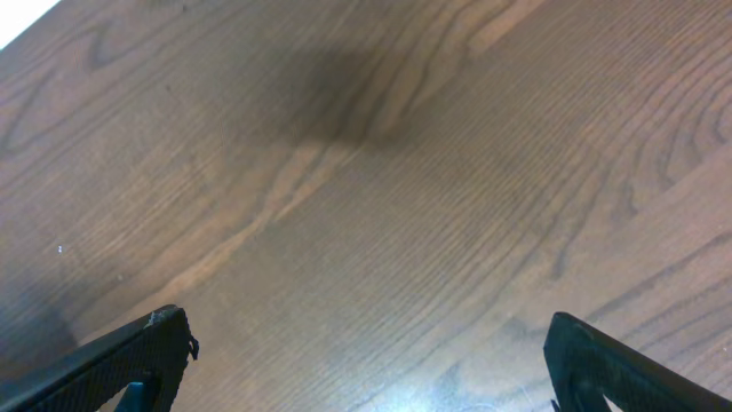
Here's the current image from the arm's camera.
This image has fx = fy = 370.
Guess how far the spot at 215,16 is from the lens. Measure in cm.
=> about 36.5 centimetres
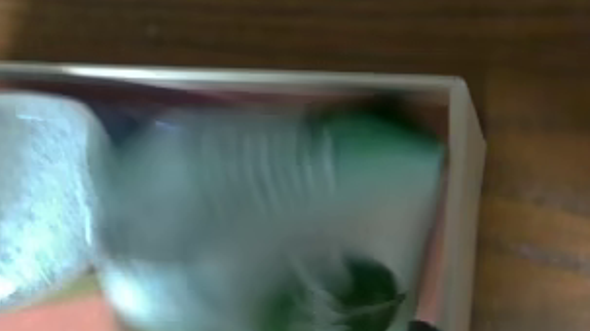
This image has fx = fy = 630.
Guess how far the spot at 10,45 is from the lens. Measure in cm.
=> about 24.2 centimetres
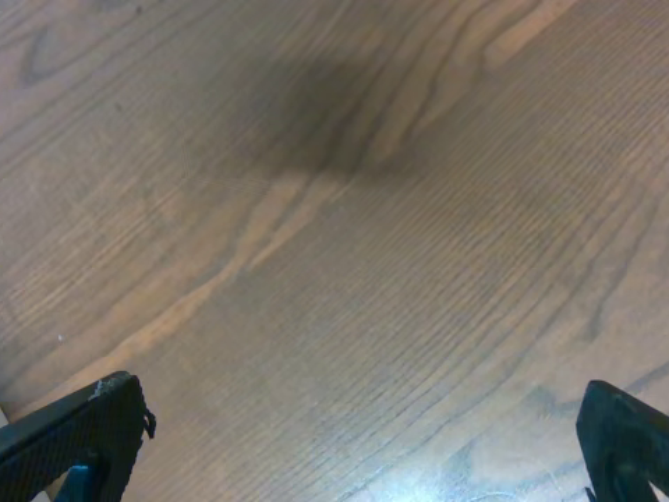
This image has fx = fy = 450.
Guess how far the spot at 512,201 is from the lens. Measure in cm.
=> about 29.9 centimetres
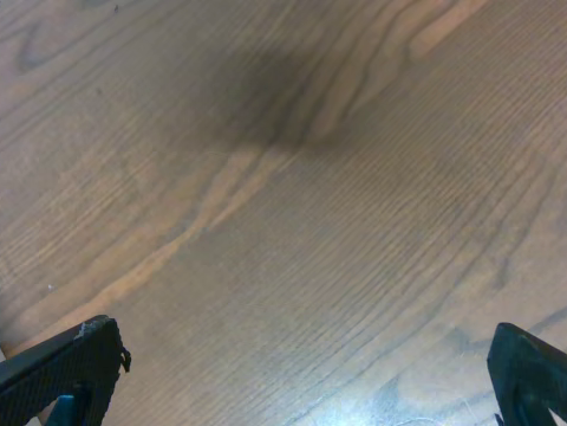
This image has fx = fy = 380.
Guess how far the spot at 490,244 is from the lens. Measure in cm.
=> about 28.4 centimetres
